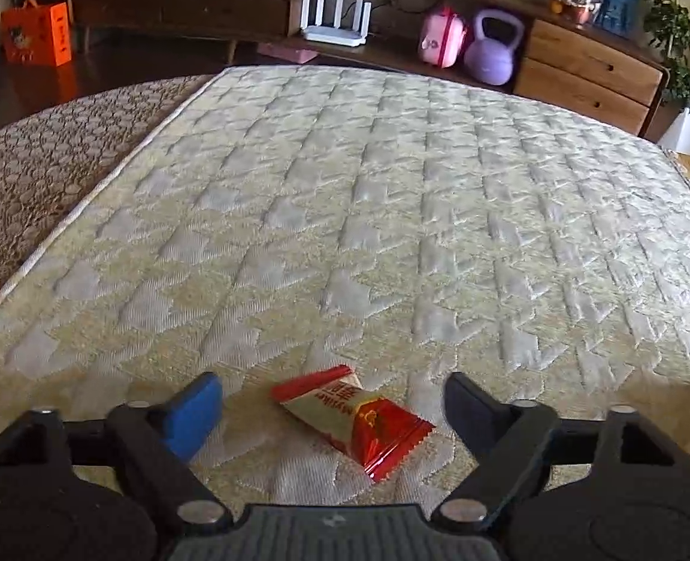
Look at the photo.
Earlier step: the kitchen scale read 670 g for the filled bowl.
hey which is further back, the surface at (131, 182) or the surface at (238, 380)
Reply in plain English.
The surface at (131, 182).
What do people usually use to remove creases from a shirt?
A clothes iron
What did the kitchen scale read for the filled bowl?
The scale read 670 g.
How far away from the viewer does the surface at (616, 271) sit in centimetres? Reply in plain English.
It's roughly 25.4 cm from the lens.
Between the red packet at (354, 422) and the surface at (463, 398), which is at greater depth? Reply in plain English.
The red packet at (354, 422), it's more distant.
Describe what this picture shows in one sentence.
A small wrapped snack lies on a patterned quilted cover in front of a gripper, with a wooden cabinet and other household items in the background.
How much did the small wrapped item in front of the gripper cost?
Can't tell from the photo.
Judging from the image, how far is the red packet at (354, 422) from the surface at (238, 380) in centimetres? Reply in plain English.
They're about 5.5 cm apart.
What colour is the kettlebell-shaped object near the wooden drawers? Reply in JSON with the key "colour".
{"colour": "purple"}
